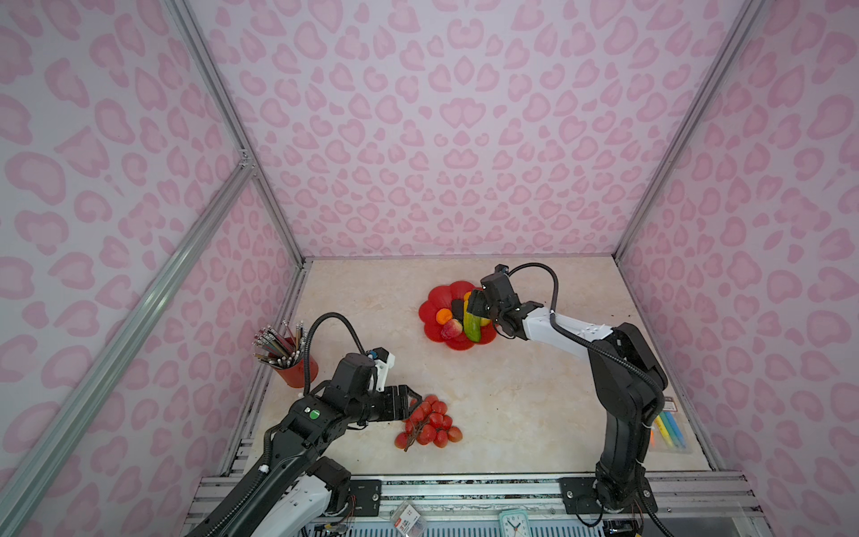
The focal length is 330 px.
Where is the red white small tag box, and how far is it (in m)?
(407, 513), 0.707 m
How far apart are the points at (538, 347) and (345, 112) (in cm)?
84.7
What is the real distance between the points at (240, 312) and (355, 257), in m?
0.443
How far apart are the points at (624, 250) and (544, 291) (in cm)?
35.9
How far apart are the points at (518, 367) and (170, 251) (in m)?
0.881
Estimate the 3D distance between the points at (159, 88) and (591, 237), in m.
1.259
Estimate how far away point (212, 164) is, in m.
0.822
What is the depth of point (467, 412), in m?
0.875
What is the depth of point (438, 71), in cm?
82.0
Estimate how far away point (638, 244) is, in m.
1.173
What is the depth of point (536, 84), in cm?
84.5
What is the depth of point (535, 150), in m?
0.970
